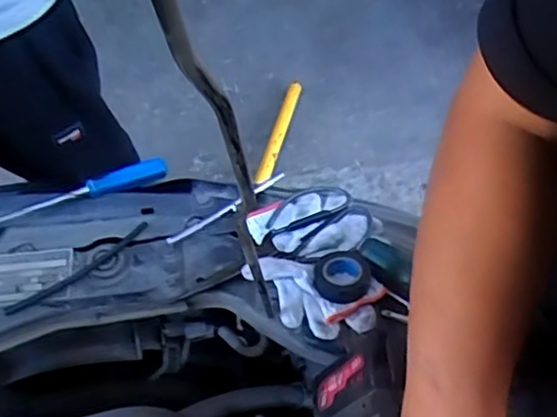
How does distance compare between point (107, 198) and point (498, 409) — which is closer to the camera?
point (498, 409)

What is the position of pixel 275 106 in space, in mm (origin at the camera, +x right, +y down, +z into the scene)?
(-3, -275, 1747)

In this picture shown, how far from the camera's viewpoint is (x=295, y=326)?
58.0 cm

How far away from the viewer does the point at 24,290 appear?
2.054 feet

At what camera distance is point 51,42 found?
0.75 meters

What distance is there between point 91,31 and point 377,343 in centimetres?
164.9

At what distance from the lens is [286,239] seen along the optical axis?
642mm

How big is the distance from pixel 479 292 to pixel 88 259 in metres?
0.44

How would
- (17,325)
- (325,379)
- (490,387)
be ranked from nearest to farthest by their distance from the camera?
(490,387) < (325,379) < (17,325)

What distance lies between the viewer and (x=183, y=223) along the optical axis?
0.69 m

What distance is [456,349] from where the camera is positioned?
1.099ft

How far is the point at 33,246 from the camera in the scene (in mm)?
673

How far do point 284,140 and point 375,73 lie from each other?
0.38 meters

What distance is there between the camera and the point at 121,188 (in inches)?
28.77

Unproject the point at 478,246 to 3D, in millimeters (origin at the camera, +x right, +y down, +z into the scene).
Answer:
(109, 21, 330)

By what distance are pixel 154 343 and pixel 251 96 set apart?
1.15 metres

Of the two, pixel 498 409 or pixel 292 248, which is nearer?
pixel 498 409

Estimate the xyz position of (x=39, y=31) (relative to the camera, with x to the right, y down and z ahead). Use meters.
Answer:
(-0.256, -0.189, 0.729)

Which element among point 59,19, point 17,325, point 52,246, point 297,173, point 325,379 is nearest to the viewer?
point 325,379

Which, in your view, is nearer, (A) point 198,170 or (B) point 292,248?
(B) point 292,248

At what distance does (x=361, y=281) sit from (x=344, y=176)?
106.7 cm

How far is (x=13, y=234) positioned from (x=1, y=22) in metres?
0.22

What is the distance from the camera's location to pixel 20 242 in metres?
0.68
